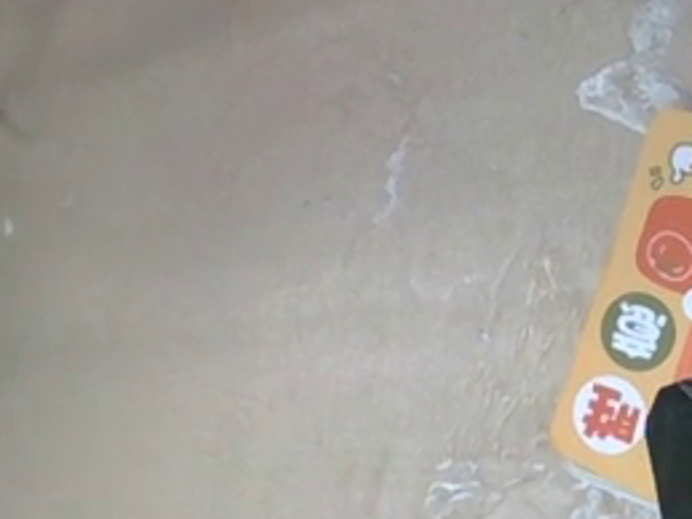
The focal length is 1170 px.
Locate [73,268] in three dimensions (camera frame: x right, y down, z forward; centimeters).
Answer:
(-10.9, 0.4, 46.3)

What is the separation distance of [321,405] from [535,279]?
8.9 centimetres

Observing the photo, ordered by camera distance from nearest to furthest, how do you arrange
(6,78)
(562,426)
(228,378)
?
(562,426), (228,378), (6,78)

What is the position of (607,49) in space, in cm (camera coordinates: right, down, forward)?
(7.7, -6.2, 34.5)

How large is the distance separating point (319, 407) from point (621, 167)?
13.1 cm

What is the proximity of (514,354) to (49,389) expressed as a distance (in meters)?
0.206

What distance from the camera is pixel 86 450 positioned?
45.6 cm

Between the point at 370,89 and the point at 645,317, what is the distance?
122mm

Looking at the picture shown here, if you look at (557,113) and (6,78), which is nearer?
(557,113)

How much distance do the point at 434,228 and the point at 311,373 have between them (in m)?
0.068

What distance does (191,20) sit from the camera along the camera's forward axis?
0.433 metres

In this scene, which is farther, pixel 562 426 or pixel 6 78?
pixel 6 78

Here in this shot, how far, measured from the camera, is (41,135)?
0.475m

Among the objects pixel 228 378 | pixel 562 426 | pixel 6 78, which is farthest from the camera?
pixel 6 78

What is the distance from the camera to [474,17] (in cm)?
36.9

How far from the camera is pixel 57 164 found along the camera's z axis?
1.540 ft

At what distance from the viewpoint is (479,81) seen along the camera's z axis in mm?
367

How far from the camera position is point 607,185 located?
1.127ft

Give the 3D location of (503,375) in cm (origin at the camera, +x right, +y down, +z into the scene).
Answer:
(4.8, 3.6, 35.9)

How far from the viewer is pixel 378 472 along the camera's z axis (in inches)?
15.07

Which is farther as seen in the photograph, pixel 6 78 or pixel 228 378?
pixel 6 78

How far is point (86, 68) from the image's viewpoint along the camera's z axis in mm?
462

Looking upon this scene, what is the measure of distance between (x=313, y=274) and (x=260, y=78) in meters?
0.073
